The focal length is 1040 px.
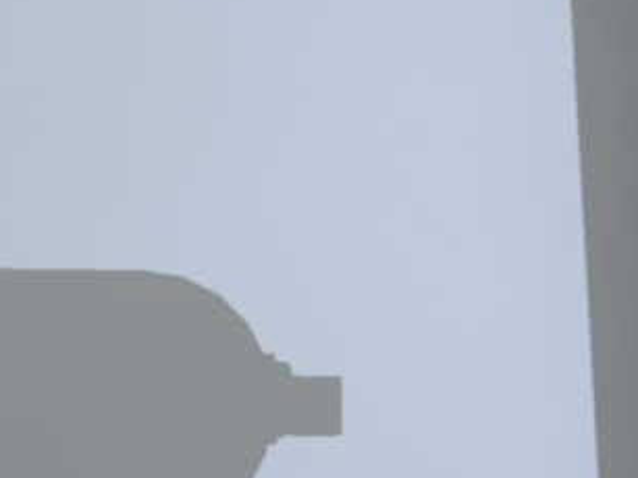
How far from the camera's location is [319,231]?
0.21 m

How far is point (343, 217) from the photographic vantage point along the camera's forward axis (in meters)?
0.21

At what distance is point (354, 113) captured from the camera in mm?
208

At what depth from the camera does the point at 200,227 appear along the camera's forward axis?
211 millimetres

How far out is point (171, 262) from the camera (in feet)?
0.70

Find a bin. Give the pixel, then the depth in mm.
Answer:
[219, 229], 211 mm

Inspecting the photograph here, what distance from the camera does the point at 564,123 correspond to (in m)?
0.21

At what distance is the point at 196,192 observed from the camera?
21.0cm
